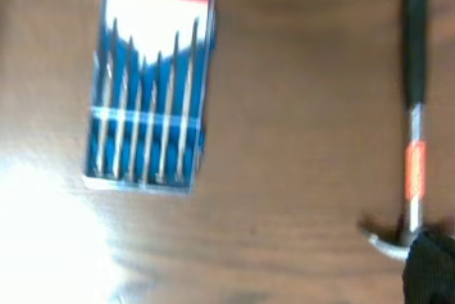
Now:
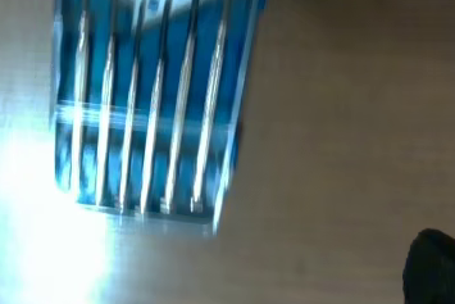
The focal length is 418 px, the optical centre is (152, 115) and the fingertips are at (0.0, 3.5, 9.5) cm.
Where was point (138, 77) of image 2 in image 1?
[141, 93]
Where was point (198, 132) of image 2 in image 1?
[178, 128]
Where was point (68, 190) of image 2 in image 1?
[96, 168]
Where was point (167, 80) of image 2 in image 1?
[159, 96]
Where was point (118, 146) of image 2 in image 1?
[129, 137]
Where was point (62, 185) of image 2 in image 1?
[92, 163]
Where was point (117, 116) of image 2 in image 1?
[129, 117]
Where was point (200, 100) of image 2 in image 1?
[179, 108]
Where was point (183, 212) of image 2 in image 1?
[171, 184]
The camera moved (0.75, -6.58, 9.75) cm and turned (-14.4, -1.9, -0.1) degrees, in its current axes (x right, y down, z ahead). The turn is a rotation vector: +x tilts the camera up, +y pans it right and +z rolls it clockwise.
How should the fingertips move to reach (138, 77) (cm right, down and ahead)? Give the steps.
Same point in image 1: (141, 93)
Lens distortion: small
Without the rotation = (141, 93) rotated by (14.4, 1.9, 0.1) degrees = (155, -16)
Disparity in y = -16 - 77 = -93 px
Pixels from centre = -16 - 115 = -131 px
Depth = (focal length × move down - pixels from centre × move ahead) / disparity = (418 × (-6.58) - (-131) × 9.75) / (-93) = (-2750.44 - (-1277.25)) / (-93) = -1473.19 / (-93) = 15.8 cm
Right of the camera = (x - centre x) × depth / focal length = (138 - 152) × 15.8 / 418 = -0.5 cm
Down from the camera = (y - centre y) × depth / focal length = (77 - 115) × 15.8 / 418 = -1.4 cm
From the fingertips = (right, down, depth) - fingertips = (-0.5, -1.4, 15.8) - (0.0, 3.5, 9.5) = (-0.5, -4.9, 6.3) cm
Between the fingers? no
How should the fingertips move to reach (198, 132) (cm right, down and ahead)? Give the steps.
Same point in image 1: (178, 128)
Lens distortion: small
Without the rotation = (178, 128) rotated by (14.4, 1.9, 0.1) degrees = (193, 21)
Disparity in y = 21 - 132 = -111 px
Pixels from centre = 21 - 115 = -94 px
Depth = (focal length × move down - pixels from centre × move ahead) / disparity = (418 × (-6.58) - (-94) × 9.75) / (-111) = (-2750.44 - (-916.5)) / (-111) = -1833.94 / (-111) = 16.5 cm
Right of the camera = (x - centre x) × depth / focal length = (198 - 152) × 16.5 / 418 = 1.8 cm
Down from the camera = (y - centre y) × depth / focal length = (132 - 115) × 16.5 / 418 = 0.7 cm
From the fingertips = (right, down, depth) - fingertips = (1.8, 0.7, 16.5) - (0.0, 3.5, 9.5) = (1.8, -2.8, 7.0) cm
Between the fingers? no
